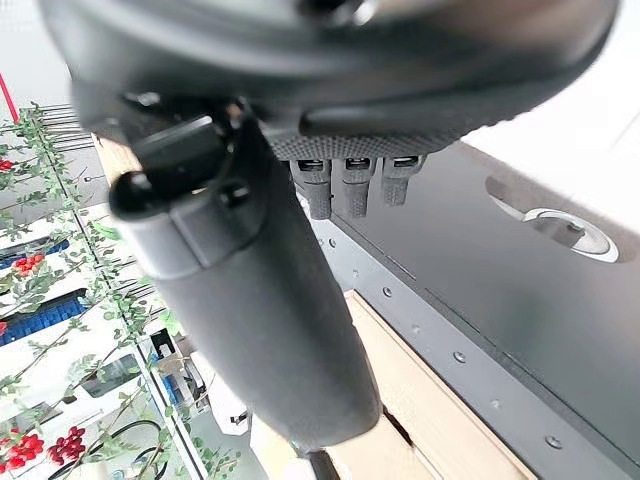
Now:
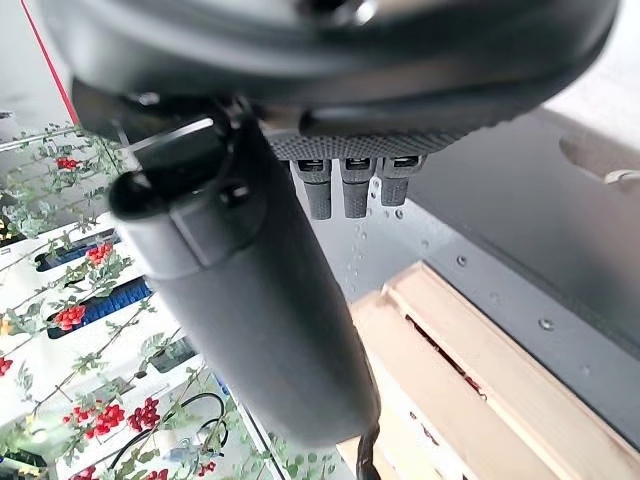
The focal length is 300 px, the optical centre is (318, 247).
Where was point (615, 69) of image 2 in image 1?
[536, 117]
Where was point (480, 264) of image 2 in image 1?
[403, 296]
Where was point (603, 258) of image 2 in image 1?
[514, 293]
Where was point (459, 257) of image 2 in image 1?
[385, 288]
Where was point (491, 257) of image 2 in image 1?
[412, 290]
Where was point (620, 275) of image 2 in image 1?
[528, 310]
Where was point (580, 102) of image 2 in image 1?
[506, 144]
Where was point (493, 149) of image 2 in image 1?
[427, 183]
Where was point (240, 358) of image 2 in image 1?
on the gripper
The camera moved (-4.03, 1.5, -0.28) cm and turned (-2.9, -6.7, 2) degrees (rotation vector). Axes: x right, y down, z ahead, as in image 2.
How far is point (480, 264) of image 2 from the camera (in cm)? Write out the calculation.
Same point in image 1: (403, 296)
Lens distortion: small
Corrected for the turn = (403, 296) rotated by (2.9, 6.7, -2) degrees = (443, 279)
Disparity in x = 443 - 480 = -37 px
Pixels from centre = 443 - 318 = 125 px
Depth = (focal length × move right - pixels from centre × move ahead) / disparity = (300 × (-4.03) - 125 × (-0.28)) / (-37) = (-1209 - (-35)) / (-37) = -1174 / (-37) = 31.7 cm
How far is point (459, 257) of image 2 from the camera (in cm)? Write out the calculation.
Same point in image 1: (385, 288)
Lens distortion: small
Corrected for the turn = (385, 288) rotated by (2.9, 6.7, -2) degrees = (424, 271)
Disparity in x = 424 - 459 = -35 px
Pixels from centre = 424 - 318 = 106 px
Depth = (focal length × move right - pixels from centre × move ahead) / disparity = (300 × (-4.03) - 106 × (-0.28)) / (-35) = (-1209 - (-29.68)) / (-35) = -1179.32 / (-35) = 33.7 cm
